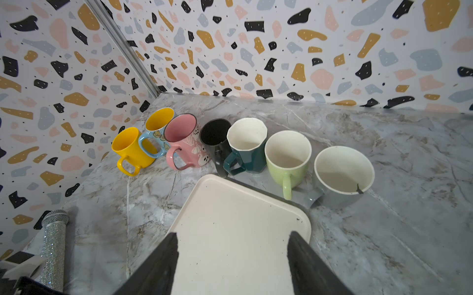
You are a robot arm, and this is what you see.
The light green mug at pixel <288, 149> doesn't move. Which way, right or left, does the pink mug at pixel <183, 129> need to travel in the image to reach it?
right
To widen the gripper's gap from the black mug at pixel <214, 130>, is a move to the left or to the right needed?
right
